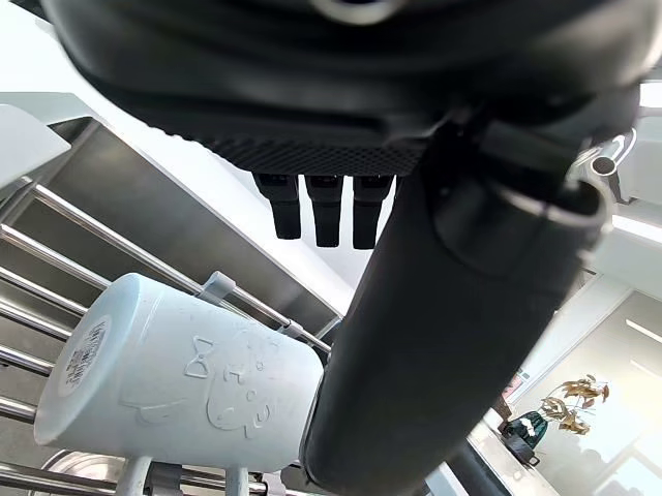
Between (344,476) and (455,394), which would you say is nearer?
(455,394)

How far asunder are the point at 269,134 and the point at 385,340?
0.044 metres

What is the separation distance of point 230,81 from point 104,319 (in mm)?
135

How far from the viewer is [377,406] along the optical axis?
64 mm

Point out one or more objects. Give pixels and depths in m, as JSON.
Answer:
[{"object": "cup", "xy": [176, 372], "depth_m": 0.129}]

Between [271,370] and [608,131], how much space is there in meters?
0.160

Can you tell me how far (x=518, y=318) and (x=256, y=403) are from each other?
13.8 cm

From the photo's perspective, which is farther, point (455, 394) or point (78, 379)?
point (78, 379)

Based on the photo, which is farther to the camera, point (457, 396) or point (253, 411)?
point (253, 411)

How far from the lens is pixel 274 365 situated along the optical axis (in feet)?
0.543

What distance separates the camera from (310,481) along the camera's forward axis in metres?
0.096

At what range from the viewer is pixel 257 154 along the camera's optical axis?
0.077m

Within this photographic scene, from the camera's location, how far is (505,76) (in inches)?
1.64

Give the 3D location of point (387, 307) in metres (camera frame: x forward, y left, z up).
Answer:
(0.056, -0.008, -0.008)

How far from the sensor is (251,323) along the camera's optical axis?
0.566 feet

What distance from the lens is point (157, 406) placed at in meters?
0.123

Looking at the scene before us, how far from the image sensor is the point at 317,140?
57mm

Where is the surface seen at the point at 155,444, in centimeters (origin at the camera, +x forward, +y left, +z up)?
(12.5, 7.8, -7.4)
